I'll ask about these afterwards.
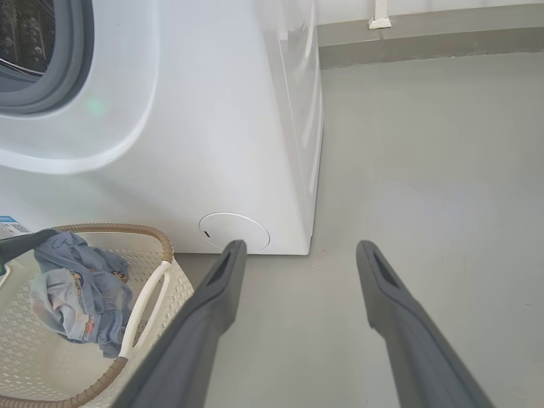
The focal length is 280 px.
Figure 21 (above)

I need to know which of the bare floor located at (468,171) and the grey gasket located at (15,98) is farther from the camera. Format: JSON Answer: {"result": "bare floor"}
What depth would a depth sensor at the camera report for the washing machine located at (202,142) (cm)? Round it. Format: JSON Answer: {"result_cm": 28}
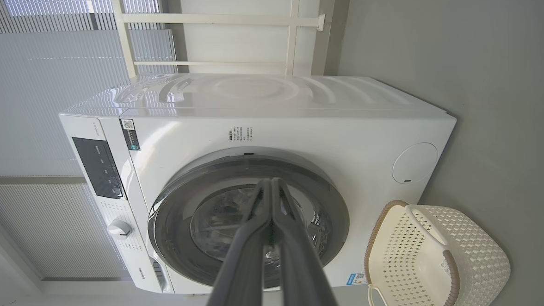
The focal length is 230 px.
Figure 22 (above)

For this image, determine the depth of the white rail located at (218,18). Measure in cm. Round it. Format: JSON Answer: {"result_cm": 96}
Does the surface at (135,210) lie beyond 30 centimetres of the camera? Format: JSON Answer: {"result": true}
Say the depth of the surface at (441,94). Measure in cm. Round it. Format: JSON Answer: {"result_cm": 51}
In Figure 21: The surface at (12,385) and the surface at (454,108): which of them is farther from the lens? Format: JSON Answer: {"result": "surface at (454,108)"}
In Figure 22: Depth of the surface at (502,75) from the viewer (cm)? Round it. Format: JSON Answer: {"result_cm": 38}
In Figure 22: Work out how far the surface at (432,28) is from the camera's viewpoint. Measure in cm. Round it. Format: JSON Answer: {"result_cm": 53}
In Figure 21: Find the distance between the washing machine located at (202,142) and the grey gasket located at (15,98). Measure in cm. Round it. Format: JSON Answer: {"result_cm": 21}
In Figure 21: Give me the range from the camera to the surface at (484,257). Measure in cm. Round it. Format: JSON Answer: {"result_cm": 37}
